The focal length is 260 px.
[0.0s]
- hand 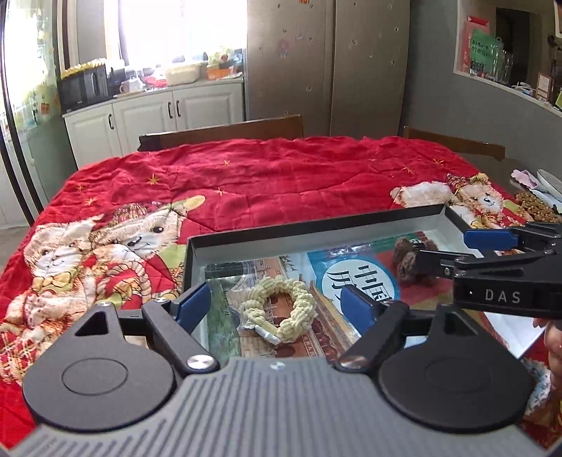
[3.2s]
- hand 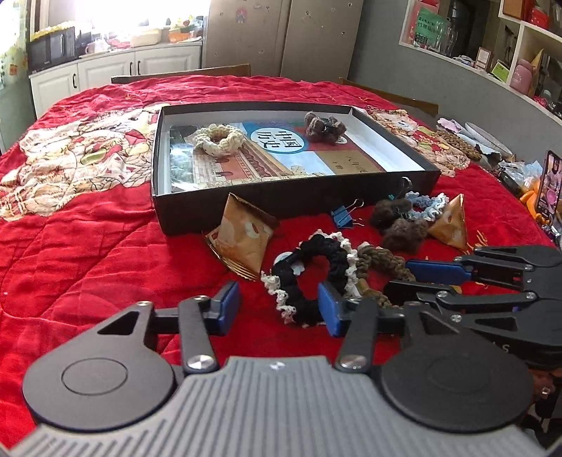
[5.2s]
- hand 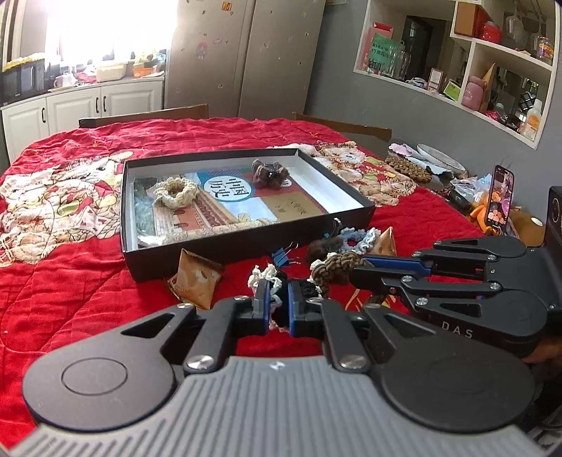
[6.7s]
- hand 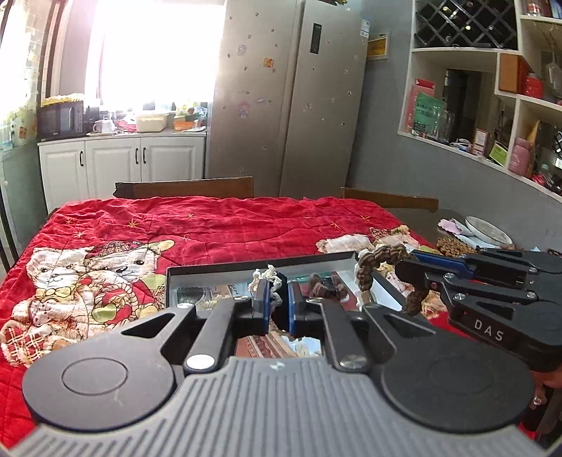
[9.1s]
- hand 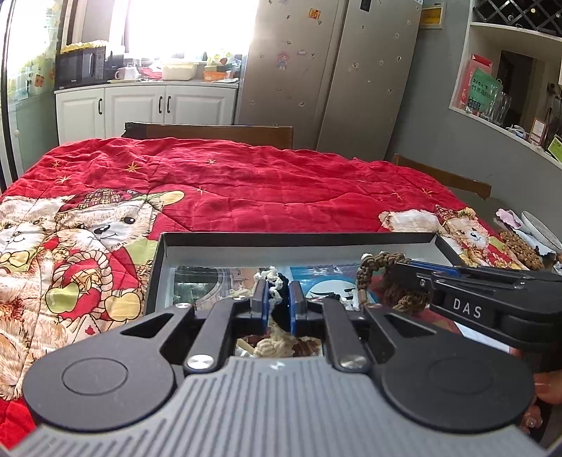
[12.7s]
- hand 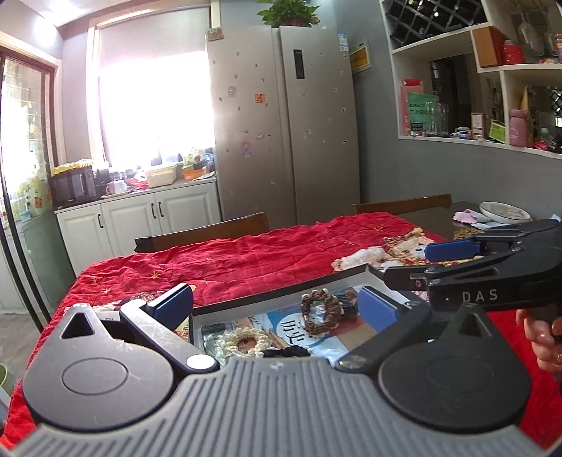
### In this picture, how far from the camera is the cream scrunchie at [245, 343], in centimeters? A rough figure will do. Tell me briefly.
Maybe 34cm.

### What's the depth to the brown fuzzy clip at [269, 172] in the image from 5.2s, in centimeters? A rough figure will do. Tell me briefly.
It's roughly 40cm from the lens.

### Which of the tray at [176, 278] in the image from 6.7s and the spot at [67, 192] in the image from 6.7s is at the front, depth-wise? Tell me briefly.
The tray at [176, 278] in the image from 6.7s.

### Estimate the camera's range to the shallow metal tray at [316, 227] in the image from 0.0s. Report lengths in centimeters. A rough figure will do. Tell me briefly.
The camera is 27cm from the shallow metal tray at [316, 227] in the image from 0.0s.

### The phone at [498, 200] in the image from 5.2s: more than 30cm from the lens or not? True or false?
True.

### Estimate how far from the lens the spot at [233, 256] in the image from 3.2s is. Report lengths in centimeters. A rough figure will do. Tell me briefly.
The spot at [233, 256] in the image from 3.2s sits about 18cm away.

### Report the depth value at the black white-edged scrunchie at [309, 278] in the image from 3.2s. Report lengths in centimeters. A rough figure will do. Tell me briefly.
19cm or so.

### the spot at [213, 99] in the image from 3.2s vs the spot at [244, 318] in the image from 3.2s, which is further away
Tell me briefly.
Farther: the spot at [213, 99] in the image from 3.2s

